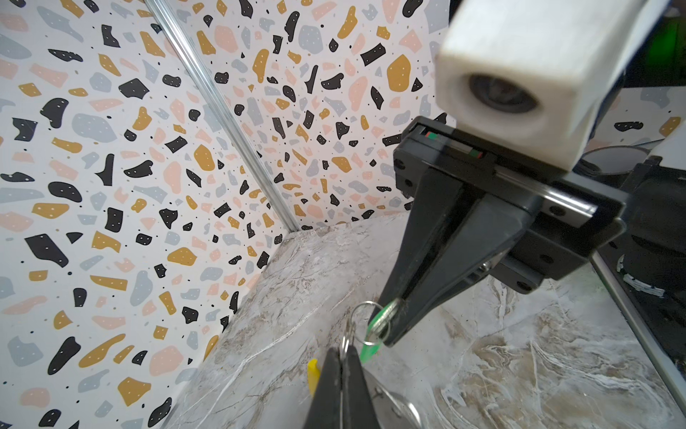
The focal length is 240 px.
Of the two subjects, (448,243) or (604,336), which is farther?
(604,336)

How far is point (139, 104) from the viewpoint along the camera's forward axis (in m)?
0.541

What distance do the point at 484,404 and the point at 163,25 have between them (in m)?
0.957

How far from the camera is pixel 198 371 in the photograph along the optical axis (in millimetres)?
537

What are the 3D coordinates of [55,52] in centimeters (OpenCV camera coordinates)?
(-51.5, -29.8, 43.7)

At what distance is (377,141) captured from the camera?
2.088 feet

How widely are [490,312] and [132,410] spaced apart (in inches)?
25.87

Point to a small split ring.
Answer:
(346, 340)

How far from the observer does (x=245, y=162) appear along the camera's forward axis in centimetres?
77.3

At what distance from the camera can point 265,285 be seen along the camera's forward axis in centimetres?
66.8

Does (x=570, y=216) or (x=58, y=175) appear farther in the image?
(x=58, y=175)

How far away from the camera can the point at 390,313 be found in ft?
0.362

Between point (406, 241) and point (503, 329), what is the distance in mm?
325

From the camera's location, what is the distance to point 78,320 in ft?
1.347

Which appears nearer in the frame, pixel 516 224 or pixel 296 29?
pixel 516 224

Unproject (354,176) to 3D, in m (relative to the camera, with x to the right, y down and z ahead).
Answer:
(0.049, -0.138, 0.717)

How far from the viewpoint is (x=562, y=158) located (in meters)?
0.097

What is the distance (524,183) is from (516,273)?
49 millimetres
